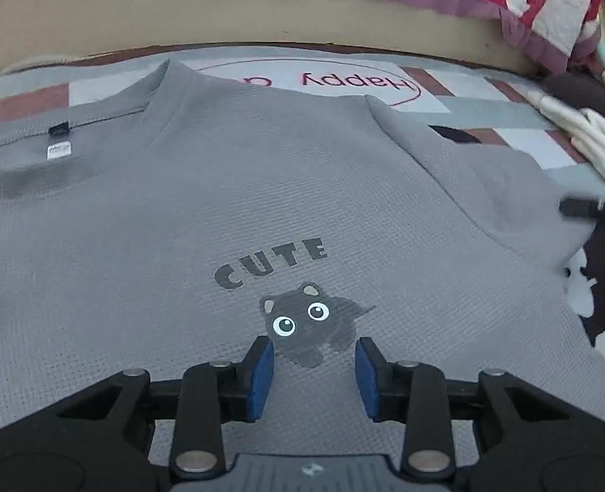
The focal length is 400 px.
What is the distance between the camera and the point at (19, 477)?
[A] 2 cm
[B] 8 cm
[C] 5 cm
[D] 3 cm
C
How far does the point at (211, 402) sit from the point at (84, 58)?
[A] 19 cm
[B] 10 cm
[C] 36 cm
C
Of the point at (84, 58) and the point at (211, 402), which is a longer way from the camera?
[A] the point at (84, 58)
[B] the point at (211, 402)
A
